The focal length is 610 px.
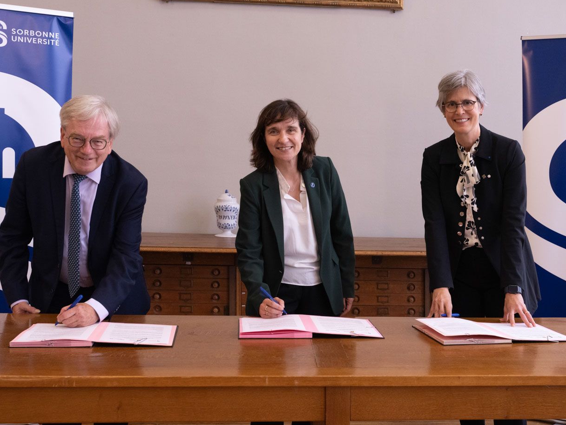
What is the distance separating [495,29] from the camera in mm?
4167

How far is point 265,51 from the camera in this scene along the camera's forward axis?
13.4ft

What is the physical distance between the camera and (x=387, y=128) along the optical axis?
13.6 ft

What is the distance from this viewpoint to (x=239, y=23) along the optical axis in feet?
13.2

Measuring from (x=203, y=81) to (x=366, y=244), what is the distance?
5.03 ft

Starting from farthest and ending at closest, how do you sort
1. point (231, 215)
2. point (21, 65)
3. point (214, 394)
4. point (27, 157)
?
point (231, 215) → point (21, 65) → point (27, 157) → point (214, 394)

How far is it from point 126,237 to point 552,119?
227 cm

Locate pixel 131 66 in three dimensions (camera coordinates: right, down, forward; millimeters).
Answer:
(-995, -958, 4008)

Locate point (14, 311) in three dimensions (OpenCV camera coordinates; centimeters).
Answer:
(-94, 35, 215)

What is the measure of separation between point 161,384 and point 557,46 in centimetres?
275

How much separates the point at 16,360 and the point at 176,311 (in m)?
2.01

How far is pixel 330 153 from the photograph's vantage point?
4153 mm

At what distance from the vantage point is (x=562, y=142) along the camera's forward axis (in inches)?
125

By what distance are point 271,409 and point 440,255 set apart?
3.61ft

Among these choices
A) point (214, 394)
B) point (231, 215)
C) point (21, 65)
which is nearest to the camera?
point (214, 394)

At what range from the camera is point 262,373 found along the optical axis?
1.48 metres

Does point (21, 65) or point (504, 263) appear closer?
point (504, 263)

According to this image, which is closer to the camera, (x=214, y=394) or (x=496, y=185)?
(x=214, y=394)

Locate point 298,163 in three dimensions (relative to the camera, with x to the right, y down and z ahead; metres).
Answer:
(0.06, -0.19, 2.40)

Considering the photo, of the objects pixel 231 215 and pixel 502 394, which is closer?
pixel 502 394

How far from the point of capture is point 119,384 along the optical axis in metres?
1.44

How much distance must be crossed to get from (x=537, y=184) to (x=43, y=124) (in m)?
2.55

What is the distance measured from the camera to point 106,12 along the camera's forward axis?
3957mm
